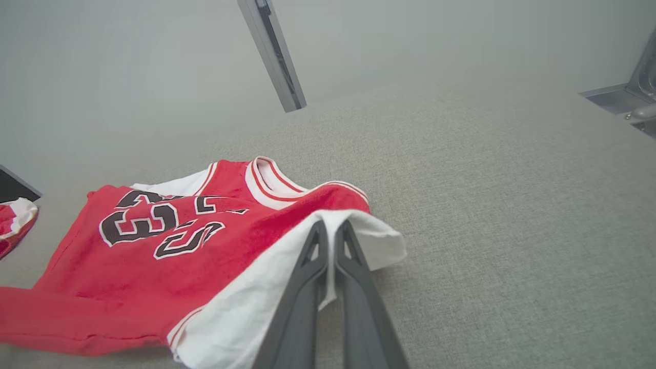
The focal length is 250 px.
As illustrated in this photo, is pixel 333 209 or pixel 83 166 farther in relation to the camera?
pixel 83 166

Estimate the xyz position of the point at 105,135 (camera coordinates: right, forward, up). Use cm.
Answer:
(-67.5, 74.3, 21.2)

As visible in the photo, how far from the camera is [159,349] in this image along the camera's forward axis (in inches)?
7.44

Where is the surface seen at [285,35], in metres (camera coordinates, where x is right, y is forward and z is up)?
(-0.105, 0.608, 0.414)

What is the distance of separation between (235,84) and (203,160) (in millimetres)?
391

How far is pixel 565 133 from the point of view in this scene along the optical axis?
0.24 meters

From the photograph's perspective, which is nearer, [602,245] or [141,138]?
[602,245]

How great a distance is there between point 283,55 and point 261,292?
68.1cm

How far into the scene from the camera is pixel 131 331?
16.0cm

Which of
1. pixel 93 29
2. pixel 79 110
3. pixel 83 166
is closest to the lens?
pixel 93 29

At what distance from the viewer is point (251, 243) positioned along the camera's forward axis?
7.51 inches

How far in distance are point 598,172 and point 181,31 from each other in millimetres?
780

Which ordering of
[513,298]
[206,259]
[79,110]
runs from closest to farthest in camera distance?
[513,298], [206,259], [79,110]

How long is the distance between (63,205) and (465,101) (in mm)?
664

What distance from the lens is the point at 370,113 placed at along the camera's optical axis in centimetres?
34.8

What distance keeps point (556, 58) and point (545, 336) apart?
850 mm

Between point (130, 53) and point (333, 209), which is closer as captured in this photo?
point (333, 209)

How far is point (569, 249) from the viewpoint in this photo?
167 mm

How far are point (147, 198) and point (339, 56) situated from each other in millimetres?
575

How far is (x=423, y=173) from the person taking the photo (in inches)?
9.47

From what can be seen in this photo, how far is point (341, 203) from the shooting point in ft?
0.60

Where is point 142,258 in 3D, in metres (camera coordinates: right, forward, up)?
(-0.162, 0.217, -0.046)

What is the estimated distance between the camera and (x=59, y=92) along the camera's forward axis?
64.6 centimetres
